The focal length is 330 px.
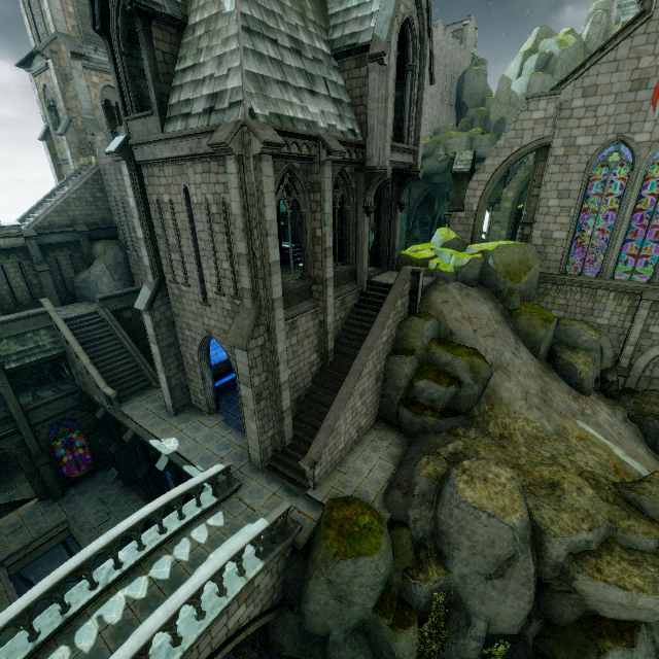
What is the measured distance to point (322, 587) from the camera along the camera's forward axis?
10.4 m

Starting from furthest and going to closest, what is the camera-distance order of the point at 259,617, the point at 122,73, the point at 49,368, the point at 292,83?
the point at 49,368, the point at 122,73, the point at 292,83, the point at 259,617

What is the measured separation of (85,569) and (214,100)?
14141 millimetres

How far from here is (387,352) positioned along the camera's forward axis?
15992mm

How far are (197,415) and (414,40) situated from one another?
2080 cm

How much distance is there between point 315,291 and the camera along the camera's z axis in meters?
14.4

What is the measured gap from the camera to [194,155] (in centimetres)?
1131

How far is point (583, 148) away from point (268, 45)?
641 inches

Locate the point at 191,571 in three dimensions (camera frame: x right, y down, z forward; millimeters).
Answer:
(-4180, 7319, 9945)

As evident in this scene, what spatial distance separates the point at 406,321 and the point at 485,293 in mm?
5443

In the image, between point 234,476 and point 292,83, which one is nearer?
point 292,83

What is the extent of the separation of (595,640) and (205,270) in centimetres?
1764

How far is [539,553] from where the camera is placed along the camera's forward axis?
993cm

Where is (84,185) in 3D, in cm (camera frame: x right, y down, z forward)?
(-1630, -958, 2197)

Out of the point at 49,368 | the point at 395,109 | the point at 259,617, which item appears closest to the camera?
the point at 259,617

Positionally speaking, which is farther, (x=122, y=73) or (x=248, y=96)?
(x=122, y=73)

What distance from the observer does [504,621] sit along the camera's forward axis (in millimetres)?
10586

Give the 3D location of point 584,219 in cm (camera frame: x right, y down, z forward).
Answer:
(2167, -932, 2802)

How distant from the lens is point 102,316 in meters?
21.3

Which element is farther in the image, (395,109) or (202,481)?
(395,109)

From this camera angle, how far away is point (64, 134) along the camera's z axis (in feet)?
78.7

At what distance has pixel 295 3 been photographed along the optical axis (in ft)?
41.1

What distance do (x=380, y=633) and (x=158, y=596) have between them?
22.8ft
